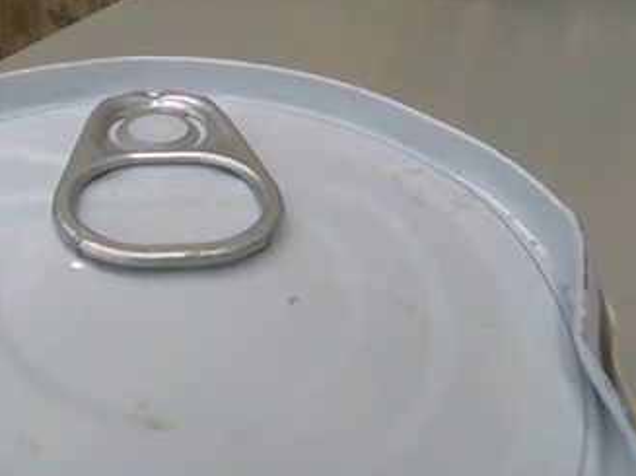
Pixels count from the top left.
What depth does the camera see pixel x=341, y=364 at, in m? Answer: About 0.099 meters.
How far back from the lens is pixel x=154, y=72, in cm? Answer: About 15.1 centimeters.
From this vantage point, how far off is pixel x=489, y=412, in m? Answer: About 0.095 meters.
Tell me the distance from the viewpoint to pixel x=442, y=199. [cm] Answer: About 12.9 centimeters.
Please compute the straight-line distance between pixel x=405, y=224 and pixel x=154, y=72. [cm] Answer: About 6.3 centimeters.
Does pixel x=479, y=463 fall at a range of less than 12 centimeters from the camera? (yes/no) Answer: Yes.
